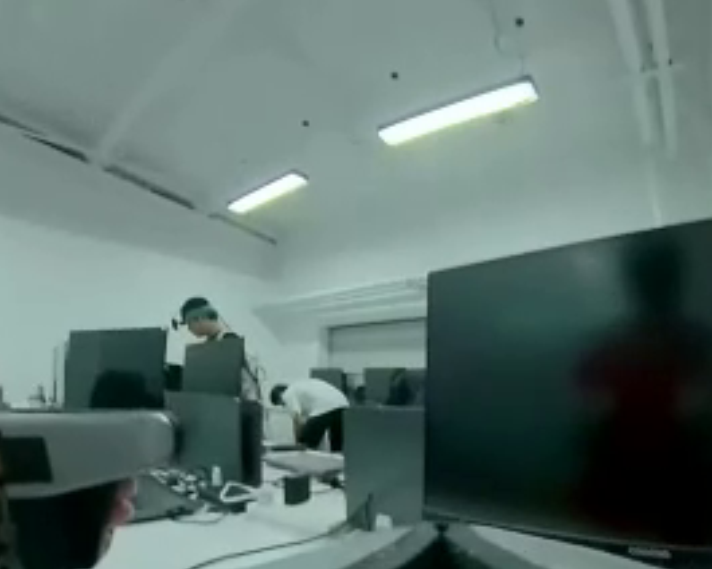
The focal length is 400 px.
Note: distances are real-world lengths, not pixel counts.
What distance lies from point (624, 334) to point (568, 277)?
100 millimetres

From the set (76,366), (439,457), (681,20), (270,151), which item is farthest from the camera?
(270,151)

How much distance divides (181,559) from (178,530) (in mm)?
162

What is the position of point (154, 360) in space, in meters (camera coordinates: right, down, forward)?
(-0.683, 0.244, 1.322)

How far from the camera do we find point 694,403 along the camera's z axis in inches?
12.02

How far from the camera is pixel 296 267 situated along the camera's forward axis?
591.9 centimetres

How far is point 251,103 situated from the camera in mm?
3728

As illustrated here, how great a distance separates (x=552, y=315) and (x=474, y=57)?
310.4 centimetres

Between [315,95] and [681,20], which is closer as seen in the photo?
[681,20]

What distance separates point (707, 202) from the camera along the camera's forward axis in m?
2.492

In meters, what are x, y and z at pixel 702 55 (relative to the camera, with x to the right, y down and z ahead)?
(2.163, -1.607, 1.873)

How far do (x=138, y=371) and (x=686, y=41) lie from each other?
11.200 feet

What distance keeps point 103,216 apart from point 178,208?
1004 millimetres

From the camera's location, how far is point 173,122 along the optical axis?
402.7 cm

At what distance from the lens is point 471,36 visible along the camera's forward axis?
2.688 m

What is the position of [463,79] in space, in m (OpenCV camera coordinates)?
(0.830, -1.726, 3.113)

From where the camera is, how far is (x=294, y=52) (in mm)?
3101

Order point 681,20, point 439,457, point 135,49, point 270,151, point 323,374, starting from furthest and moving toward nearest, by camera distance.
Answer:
point 323,374
point 270,151
point 135,49
point 681,20
point 439,457

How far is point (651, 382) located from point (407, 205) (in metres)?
4.522

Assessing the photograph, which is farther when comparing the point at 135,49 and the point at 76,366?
the point at 135,49

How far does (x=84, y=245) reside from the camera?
171.16 inches

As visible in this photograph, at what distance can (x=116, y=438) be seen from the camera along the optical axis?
0.522ft

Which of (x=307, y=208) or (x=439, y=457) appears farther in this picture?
(x=307, y=208)
